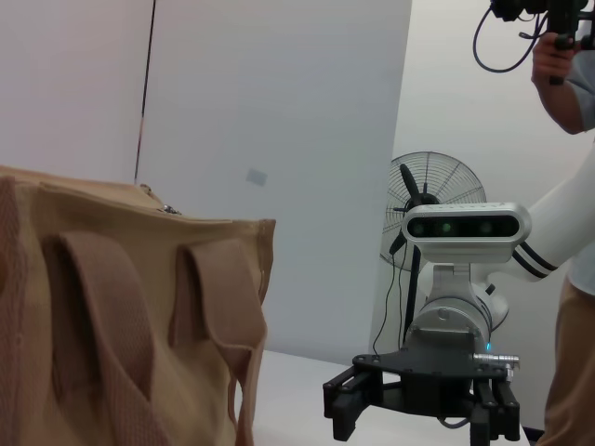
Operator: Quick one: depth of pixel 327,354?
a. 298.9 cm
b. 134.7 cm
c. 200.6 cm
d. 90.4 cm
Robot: d
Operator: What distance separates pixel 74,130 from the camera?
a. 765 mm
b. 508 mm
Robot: a
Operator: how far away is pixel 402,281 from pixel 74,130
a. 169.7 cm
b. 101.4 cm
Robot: a
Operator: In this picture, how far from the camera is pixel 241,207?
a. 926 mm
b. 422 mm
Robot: a
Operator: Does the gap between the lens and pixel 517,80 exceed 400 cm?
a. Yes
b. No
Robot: b
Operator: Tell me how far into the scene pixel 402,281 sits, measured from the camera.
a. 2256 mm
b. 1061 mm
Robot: a
